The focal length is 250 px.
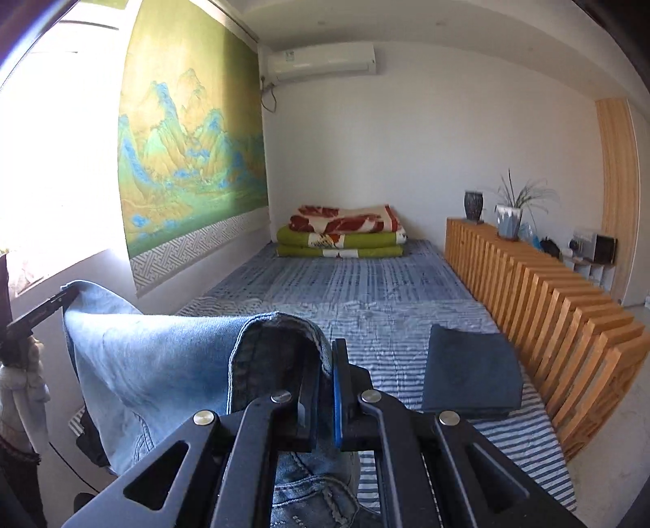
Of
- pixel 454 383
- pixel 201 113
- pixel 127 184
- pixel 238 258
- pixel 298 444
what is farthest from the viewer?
pixel 238 258

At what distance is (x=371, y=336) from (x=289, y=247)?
1.132 meters

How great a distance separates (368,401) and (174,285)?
1.206 m

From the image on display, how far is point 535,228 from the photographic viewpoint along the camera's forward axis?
1728 mm

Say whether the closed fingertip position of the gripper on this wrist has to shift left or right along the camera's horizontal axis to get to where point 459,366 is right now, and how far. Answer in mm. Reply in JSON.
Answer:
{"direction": "right", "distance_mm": 327}

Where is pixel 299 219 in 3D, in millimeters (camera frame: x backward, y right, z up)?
(-1739, -188, 395)

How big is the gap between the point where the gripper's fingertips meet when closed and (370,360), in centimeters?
63.4

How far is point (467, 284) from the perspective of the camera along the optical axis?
1.161 m

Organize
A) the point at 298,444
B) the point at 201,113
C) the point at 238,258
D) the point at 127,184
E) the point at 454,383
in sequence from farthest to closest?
the point at 238,258, the point at 201,113, the point at 127,184, the point at 454,383, the point at 298,444

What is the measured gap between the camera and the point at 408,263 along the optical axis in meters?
1.542

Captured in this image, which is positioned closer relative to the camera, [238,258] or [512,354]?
[512,354]

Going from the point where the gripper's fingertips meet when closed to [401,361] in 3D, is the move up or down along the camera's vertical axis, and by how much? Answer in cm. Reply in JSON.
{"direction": "down", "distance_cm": 21.7}

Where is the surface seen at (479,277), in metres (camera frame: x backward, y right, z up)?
(-1.014, 0.710, -0.008)

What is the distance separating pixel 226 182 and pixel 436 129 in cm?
177.4

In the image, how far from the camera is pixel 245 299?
1.177 m

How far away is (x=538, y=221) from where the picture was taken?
1704mm

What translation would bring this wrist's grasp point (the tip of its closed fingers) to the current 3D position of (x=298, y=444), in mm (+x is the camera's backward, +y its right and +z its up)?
(65, -10, -15)

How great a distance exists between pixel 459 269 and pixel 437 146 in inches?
47.80

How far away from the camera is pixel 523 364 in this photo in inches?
22.34

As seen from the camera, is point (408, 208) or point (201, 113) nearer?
point (201, 113)

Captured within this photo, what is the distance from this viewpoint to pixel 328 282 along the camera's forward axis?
51.96 inches

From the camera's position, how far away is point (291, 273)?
4.876 ft

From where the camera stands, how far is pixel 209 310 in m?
1.083

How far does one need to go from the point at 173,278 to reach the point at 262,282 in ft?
1.668

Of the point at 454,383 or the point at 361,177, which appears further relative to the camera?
the point at 361,177

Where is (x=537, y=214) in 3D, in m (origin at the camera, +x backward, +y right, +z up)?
(-1.685, 1.979, 0.575)

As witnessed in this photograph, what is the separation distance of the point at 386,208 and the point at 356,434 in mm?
2041
